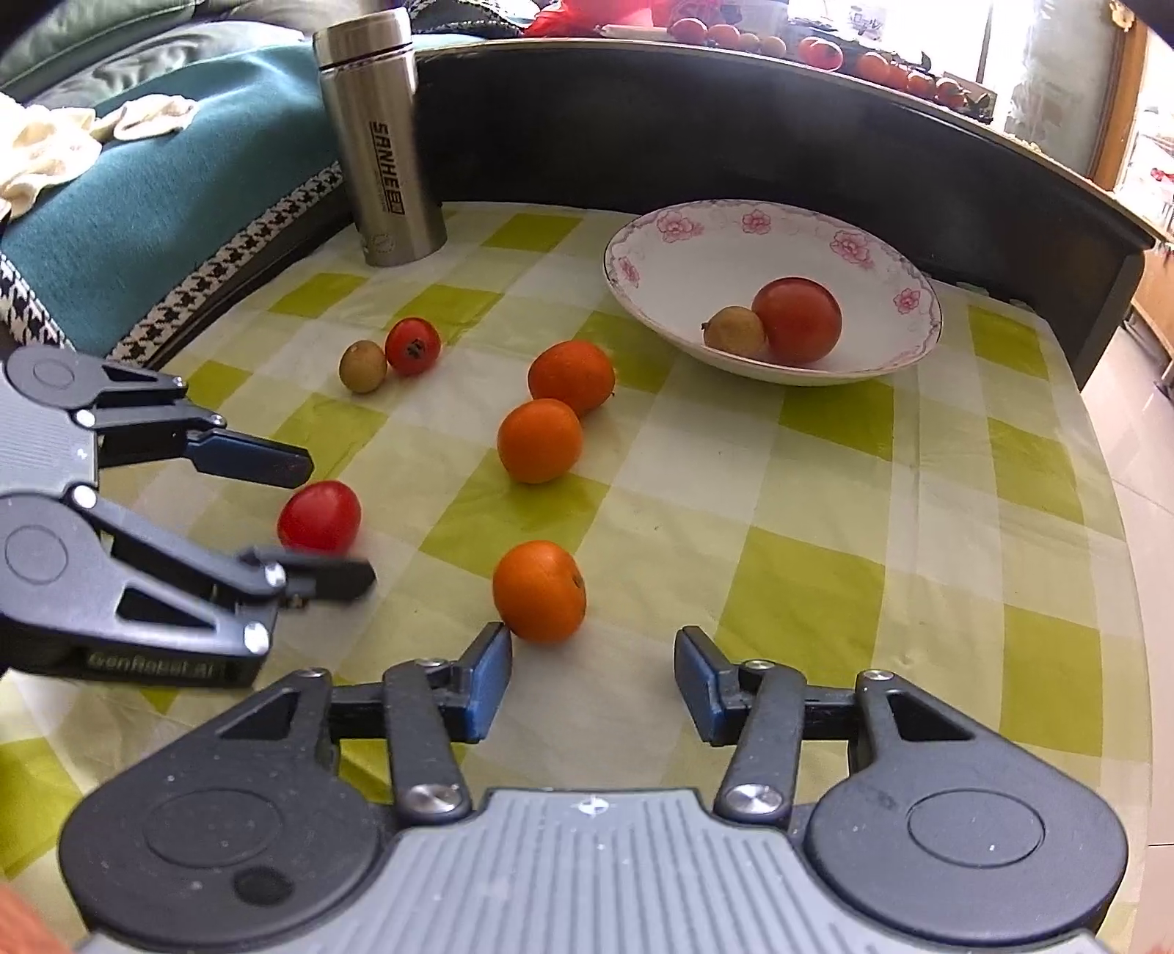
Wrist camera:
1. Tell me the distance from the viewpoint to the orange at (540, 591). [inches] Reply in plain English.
The camera is separated from the orange at (540, 591) by 5.9 inches.
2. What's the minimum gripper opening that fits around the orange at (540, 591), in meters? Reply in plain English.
The span of the orange at (540, 591) from edge to edge is 0.027 meters.
